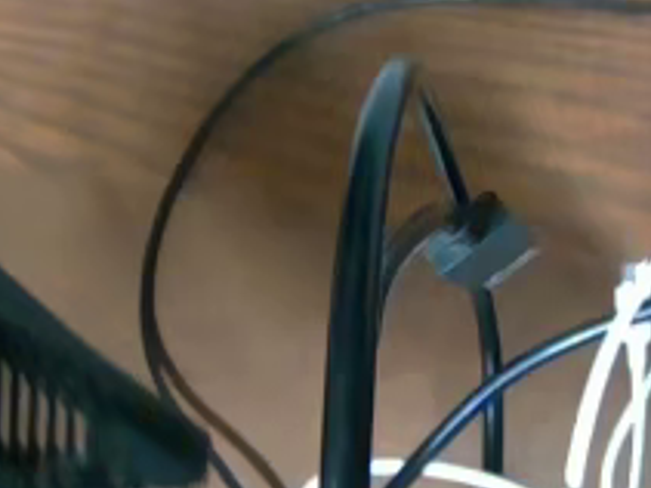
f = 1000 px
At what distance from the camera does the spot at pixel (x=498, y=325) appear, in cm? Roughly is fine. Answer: Its depth is about 36 cm.
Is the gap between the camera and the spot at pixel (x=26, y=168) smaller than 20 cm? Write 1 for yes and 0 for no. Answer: 0
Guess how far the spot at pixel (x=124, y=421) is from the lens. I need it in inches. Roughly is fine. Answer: Roughly 8 in from the viewpoint.
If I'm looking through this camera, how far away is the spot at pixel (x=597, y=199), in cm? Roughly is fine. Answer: 36 cm or so.
